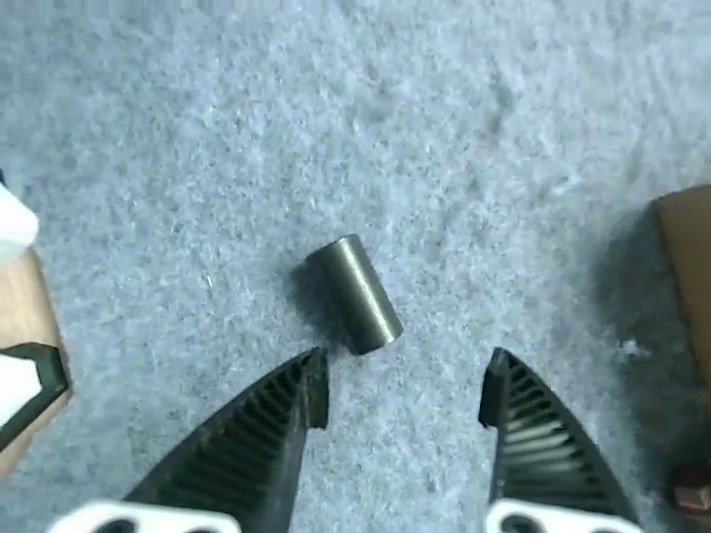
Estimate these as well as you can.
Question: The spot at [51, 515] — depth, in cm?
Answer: 14.8 centimetres

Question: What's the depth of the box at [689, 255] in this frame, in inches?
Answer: 6.6 inches

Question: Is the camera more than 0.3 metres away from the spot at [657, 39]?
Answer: no

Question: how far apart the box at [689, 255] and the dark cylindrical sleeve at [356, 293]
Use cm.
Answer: 11.3 centimetres

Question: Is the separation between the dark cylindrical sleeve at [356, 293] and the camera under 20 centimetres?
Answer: yes

